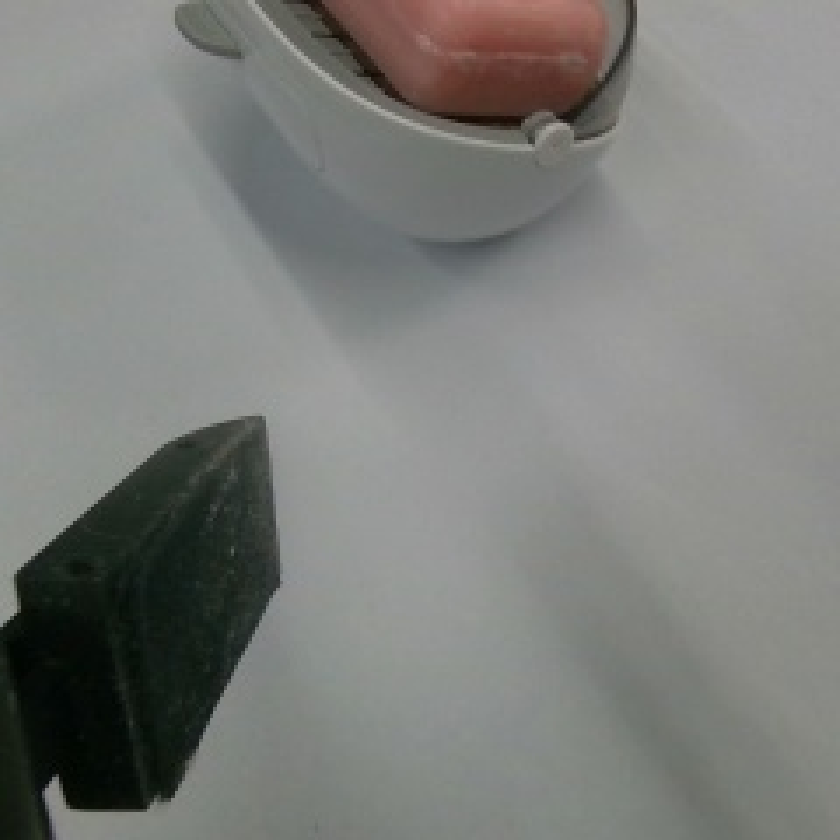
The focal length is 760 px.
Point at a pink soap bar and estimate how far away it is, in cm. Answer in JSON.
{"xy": [474, 57], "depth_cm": 16.0}
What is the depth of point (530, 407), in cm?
18.4
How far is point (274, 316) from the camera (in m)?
0.199
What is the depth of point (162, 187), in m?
0.221
